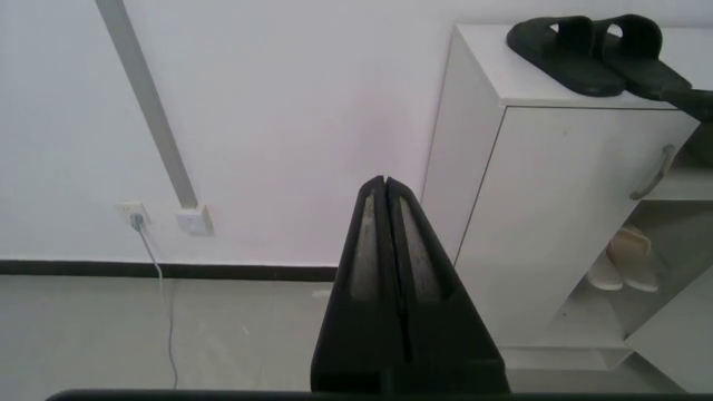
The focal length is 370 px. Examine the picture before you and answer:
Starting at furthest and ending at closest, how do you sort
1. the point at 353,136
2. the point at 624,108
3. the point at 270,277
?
1. the point at 270,277
2. the point at 353,136
3. the point at 624,108

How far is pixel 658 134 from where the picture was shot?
41.8 centimetres

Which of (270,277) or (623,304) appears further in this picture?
(270,277)

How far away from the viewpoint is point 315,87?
65.6 centimetres

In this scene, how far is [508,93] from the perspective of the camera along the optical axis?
384 mm

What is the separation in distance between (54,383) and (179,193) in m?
0.544

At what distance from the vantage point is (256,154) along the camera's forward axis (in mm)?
751

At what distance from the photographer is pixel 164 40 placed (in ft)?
1.969

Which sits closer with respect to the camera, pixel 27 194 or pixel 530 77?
pixel 530 77

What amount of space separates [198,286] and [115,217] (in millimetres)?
280

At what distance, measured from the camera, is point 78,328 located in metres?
0.924

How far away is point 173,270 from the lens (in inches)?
39.03

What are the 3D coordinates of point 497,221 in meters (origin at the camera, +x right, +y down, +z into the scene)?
(0.204, 0.024, 0.509)

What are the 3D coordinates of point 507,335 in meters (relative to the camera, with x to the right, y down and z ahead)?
(0.331, 0.282, 0.769)

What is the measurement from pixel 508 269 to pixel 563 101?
0.303 meters

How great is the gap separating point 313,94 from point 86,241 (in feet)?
2.410

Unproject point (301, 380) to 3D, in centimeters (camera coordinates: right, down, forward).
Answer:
(-12.2, 41.9, 85.5)

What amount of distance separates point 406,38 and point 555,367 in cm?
87.5

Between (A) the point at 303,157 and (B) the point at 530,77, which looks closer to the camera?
(B) the point at 530,77

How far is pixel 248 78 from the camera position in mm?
644

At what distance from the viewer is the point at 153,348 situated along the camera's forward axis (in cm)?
89.8

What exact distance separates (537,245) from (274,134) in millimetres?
511

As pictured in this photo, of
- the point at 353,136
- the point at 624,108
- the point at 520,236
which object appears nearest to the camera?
the point at 624,108
